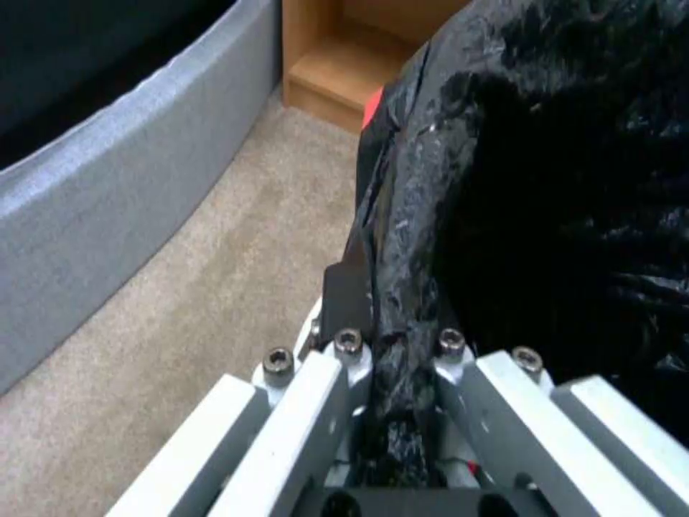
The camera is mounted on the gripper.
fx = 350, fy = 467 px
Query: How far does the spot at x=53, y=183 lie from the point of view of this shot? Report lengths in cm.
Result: The distance from the camera to the spot at x=53, y=183 comes out to 39.7 cm.
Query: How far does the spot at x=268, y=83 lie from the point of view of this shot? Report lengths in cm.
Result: The distance from the camera to the spot at x=268, y=83 comes out to 77.4 cm.
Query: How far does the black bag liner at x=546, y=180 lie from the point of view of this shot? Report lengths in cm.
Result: The distance from the camera to the black bag liner at x=546, y=180 comes out to 17.3 cm.
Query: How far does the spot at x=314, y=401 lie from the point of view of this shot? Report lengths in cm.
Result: The distance from the camera to the spot at x=314, y=401 comes out to 7.9 cm.
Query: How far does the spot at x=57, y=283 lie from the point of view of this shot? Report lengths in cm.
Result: The distance from the camera to the spot at x=57, y=283 comes out to 43.8 cm.
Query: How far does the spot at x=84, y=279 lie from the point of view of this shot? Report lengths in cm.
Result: The distance from the camera to the spot at x=84, y=279 comes out to 47.1 cm.
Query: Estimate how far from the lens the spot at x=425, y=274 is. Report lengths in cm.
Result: The camera is separated from the spot at x=425, y=274 by 10.3 cm.
